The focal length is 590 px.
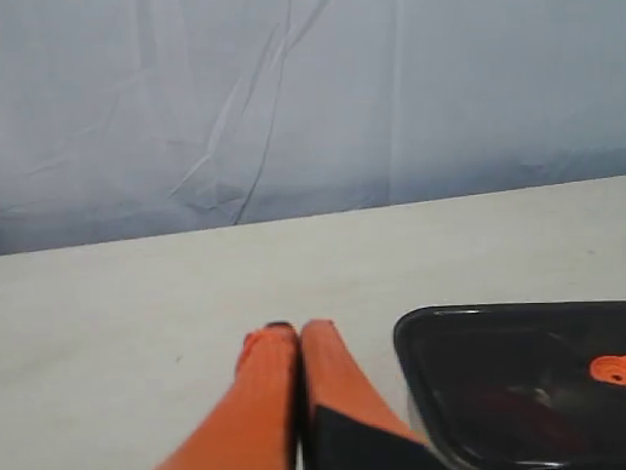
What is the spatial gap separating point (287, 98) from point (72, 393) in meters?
0.43

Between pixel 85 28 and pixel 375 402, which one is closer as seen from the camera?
pixel 375 402

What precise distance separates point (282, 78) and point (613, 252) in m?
0.42

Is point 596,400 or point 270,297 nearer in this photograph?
point 596,400

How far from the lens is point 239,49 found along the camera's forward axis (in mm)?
688

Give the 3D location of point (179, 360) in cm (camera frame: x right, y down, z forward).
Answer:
(-10.9, 10.2, 49.0)

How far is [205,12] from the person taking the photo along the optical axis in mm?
658

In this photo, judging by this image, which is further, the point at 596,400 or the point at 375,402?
the point at 596,400

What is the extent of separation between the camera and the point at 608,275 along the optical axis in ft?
2.07

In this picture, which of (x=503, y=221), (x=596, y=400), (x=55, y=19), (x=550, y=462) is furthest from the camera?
(x=503, y=221)

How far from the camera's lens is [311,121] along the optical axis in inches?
29.87

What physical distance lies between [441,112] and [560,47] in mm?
185

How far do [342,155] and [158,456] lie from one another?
0.49m

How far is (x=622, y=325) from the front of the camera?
45.6 centimetres

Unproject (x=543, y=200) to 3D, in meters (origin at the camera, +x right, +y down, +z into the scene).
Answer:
(0.305, -0.047, 0.808)

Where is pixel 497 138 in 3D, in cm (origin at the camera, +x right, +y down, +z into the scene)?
(26.2, -13.8, 85.9)

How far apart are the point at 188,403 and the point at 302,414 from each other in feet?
1.20

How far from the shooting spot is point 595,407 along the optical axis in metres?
0.36

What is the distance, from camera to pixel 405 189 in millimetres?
850

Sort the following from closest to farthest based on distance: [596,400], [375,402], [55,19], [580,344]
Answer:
1. [375,402]
2. [596,400]
3. [580,344]
4. [55,19]

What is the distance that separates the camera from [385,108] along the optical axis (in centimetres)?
78.2

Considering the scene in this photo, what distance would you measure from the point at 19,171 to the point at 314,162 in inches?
14.00

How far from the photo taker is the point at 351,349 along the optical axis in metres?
0.51
